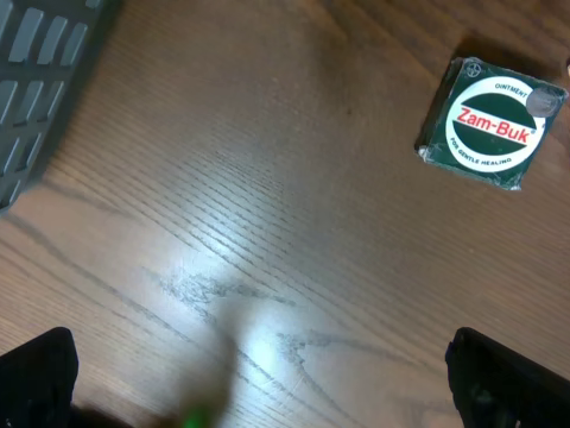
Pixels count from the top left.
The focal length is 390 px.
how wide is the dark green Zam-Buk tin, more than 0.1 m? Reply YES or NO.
NO.
